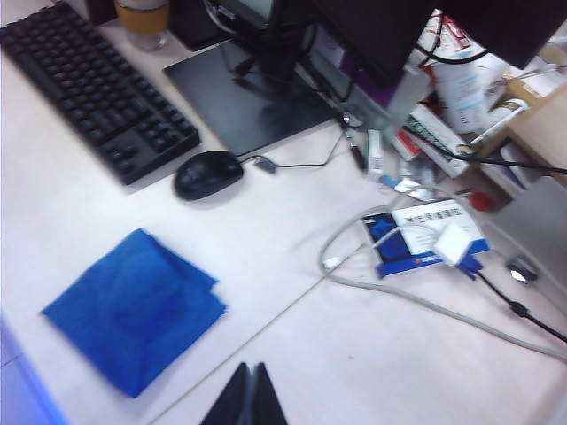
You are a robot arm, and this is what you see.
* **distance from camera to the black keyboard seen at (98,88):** 62.3 centimetres
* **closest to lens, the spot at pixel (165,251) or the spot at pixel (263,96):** The spot at pixel (165,251)
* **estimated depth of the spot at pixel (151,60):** 72.4 centimetres
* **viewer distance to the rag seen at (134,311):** 44.9 centimetres
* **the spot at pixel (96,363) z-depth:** 45.0 centimetres
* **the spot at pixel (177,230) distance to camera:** 56.7 centimetres
